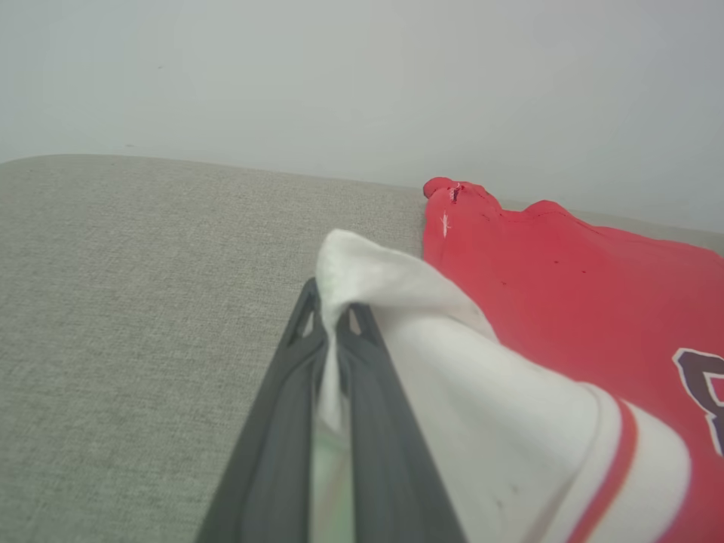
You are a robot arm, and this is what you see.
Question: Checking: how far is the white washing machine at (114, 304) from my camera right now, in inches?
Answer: I don't see any white washing machine in this image.

